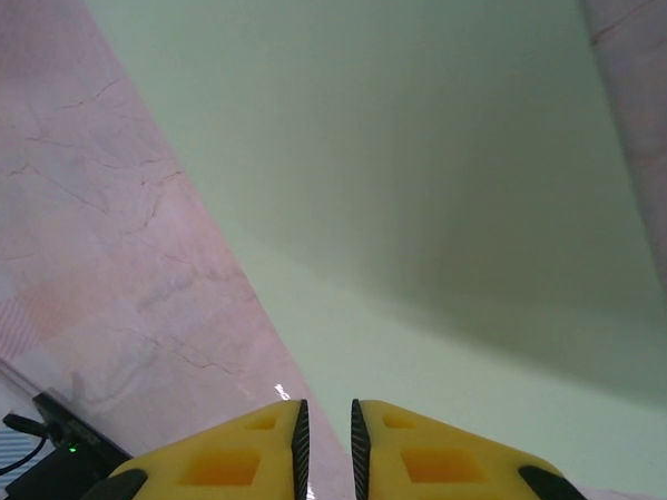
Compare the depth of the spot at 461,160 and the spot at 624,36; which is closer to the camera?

the spot at 624,36

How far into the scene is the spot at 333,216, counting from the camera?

roughly 11.2 cm

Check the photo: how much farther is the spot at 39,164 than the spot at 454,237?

roughly 10.1 cm

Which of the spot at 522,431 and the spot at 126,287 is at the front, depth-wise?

the spot at 522,431

